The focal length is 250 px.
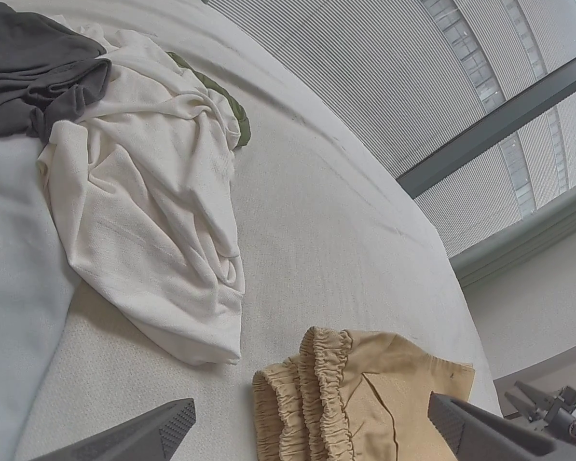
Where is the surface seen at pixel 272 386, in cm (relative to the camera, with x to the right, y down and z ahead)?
(-1.0, 9.2, 13.0)

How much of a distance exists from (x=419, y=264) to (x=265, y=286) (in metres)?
0.553

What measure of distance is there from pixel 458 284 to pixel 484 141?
2.545 feet

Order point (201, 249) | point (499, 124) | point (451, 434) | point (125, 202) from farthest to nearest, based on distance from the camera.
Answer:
1. point (499, 124)
2. point (201, 249)
3. point (125, 202)
4. point (451, 434)

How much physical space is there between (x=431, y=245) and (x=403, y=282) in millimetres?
596

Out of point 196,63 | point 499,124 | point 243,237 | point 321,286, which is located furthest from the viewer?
point 499,124

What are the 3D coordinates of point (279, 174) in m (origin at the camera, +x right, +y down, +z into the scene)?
(-0.012, -0.076, 0.337)

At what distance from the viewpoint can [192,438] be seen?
10.4cm

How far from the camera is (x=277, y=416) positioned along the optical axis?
129 millimetres

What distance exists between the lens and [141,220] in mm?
130

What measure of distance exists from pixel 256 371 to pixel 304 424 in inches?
2.00

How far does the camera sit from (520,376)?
3.776 feet

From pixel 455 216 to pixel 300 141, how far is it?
1551mm

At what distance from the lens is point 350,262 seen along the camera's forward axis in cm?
34.1

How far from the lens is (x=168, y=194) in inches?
5.71

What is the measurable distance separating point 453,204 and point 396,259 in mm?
1337

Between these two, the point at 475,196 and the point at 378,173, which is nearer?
the point at 378,173

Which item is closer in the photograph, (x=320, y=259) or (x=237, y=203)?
(x=237, y=203)

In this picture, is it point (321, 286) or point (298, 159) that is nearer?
point (321, 286)

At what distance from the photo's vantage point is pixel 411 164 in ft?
4.494

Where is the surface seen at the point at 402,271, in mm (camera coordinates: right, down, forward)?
(234, 78, 476)

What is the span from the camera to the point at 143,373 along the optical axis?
0.111 m

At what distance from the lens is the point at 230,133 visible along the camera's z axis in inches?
9.30
